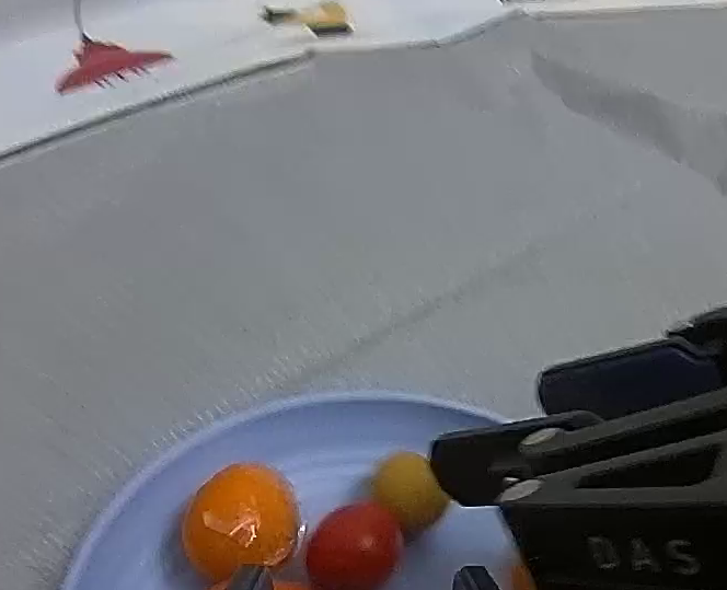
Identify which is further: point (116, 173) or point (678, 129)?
point (678, 129)

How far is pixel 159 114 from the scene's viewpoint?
1.477 feet

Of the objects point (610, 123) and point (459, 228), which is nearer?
point (459, 228)

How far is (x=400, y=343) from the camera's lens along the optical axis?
1.129 feet

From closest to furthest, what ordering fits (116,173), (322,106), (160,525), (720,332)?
(720,332) < (160,525) < (116,173) < (322,106)

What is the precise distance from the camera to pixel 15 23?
46.4 centimetres

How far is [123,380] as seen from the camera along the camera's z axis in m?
0.308

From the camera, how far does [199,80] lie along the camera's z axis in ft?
1.582

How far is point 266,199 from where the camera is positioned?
404 mm

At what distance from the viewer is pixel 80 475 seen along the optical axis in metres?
0.274

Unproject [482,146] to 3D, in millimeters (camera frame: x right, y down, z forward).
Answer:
(69, -88, 470)

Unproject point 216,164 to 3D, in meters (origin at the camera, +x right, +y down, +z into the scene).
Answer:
(-0.077, -0.069, 0.421)

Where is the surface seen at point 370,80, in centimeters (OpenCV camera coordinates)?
(0.4, -13.6, 50.6)

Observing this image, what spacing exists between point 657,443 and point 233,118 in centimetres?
36.4

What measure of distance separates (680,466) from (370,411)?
0.567 feet

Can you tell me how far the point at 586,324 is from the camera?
370 mm

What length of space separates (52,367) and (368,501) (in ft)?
0.462

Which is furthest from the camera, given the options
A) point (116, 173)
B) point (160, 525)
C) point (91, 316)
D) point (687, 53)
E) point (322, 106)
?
point (687, 53)

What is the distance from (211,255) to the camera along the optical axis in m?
0.369

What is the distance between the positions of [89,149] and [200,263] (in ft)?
0.367

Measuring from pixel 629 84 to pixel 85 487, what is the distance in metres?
0.431

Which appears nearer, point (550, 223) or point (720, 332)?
point (720, 332)

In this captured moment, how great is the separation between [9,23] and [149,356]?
280 millimetres
